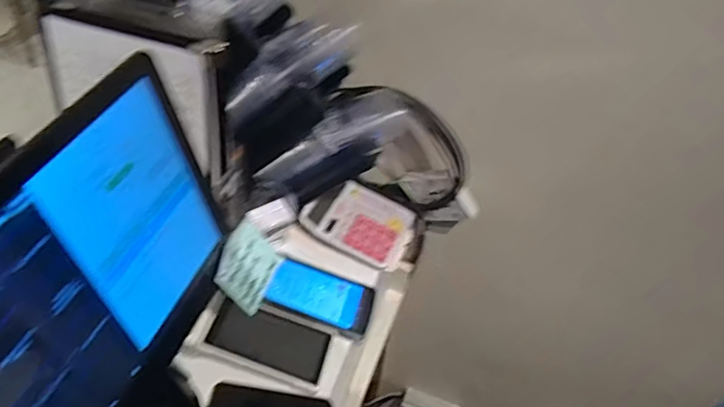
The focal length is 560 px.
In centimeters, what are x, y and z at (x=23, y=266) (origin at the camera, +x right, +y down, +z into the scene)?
(-21.3, 4.0, 34.0)

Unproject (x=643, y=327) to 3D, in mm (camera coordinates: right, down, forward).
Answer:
(460, 202, 958)

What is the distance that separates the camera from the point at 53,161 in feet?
1.154

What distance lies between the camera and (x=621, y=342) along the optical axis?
1000 mm

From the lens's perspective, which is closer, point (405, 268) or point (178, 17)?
point (178, 17)

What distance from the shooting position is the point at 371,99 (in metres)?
0.662

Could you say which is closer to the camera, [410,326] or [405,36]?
[405,36]

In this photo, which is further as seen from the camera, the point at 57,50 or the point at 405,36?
the point at 405,36

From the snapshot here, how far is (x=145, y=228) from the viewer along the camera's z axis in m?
0.443

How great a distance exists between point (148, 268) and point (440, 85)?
503 millimetres

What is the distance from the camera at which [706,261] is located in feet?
2.750

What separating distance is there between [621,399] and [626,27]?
771 mm

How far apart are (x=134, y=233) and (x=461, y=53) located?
48.7 cm

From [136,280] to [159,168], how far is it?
9.2cm

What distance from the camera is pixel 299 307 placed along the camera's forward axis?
699 millimetres

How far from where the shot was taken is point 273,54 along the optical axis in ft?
2.124

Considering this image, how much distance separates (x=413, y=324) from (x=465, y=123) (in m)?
0.464

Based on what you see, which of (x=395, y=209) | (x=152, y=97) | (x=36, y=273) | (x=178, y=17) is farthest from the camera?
(x=395, y=209)

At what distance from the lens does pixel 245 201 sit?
752mm

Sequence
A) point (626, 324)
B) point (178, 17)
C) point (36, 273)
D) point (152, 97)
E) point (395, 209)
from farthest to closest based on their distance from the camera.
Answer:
1. point (626, 324)
2. point (395, 209)
3. point (178, 17)
4. point (152, 97)
5. point (36, 273)

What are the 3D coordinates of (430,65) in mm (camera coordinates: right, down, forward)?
(94, -193, 775)

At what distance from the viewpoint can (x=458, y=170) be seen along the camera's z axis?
73.6 cm

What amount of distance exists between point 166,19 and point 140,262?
289 mm
